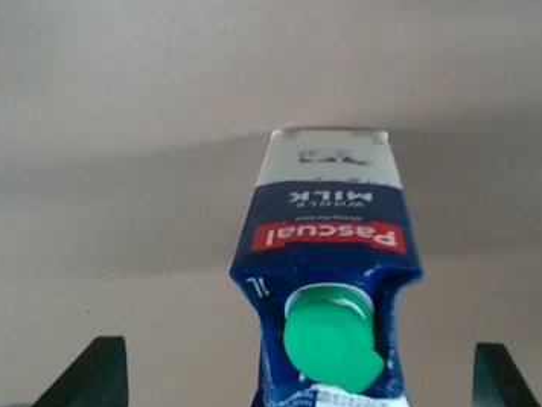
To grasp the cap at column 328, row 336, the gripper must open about 2.9 centimetres.
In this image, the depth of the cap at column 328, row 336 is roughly 19.2 centimetres.
